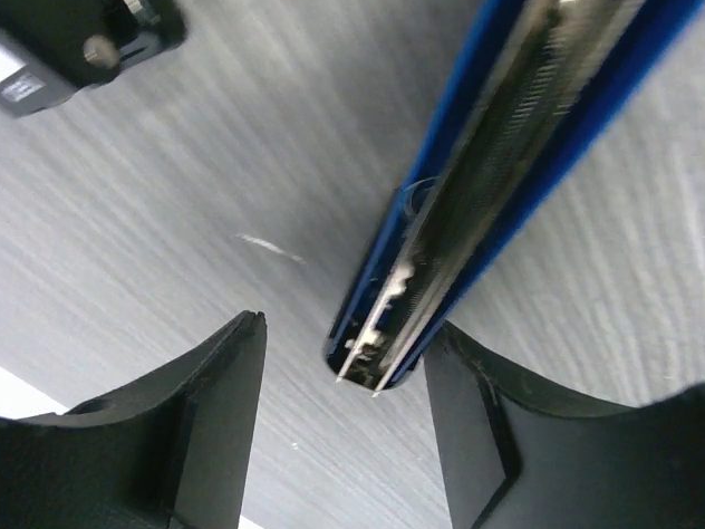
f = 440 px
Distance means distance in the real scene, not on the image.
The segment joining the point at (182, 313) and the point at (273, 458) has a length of 6.5 in.
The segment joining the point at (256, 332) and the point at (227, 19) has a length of 3.2 in.
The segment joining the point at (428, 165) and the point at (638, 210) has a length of 1.9 in.
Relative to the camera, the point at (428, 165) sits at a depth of 4.0 in.
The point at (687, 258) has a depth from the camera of 4.2 in.
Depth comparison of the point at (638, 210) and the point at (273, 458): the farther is the point at (273, 458).
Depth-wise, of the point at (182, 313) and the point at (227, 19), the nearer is the point at (227, 19).
